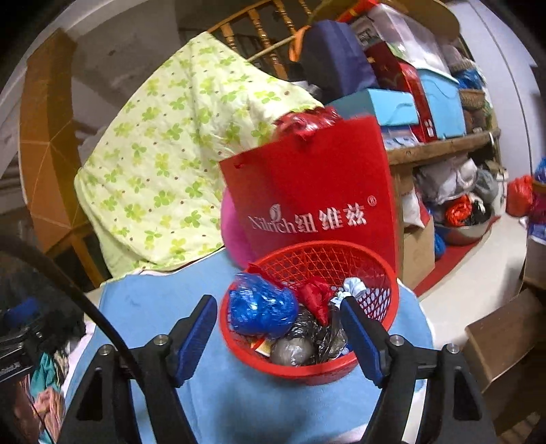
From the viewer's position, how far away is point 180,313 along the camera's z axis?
1.757 ft

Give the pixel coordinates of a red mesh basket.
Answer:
[308,307]

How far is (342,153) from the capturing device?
0.285 meters

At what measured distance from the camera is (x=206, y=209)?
1.079m

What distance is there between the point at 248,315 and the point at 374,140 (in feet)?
0.978

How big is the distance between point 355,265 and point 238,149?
70.2 centimetres

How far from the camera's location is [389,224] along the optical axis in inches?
12.56

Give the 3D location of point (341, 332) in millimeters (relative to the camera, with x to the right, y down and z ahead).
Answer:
(79, 111, 229)

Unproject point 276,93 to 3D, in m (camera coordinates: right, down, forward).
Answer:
(0.002, -0.560, 0.654)

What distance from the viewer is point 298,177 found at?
1.068 ft

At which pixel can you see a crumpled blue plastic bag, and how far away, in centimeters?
[261,310], 23.5 centimeters

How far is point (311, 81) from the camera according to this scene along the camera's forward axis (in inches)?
24.47

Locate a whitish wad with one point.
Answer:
[355,287]

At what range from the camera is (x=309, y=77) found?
0.618 m

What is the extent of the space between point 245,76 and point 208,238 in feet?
2.731

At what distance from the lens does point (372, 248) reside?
1.147 feet

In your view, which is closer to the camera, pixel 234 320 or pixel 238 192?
pixel 234 320

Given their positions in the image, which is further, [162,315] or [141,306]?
[141,306]

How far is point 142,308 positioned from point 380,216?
800 millimetres

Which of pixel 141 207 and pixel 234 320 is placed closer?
pixel 234 320
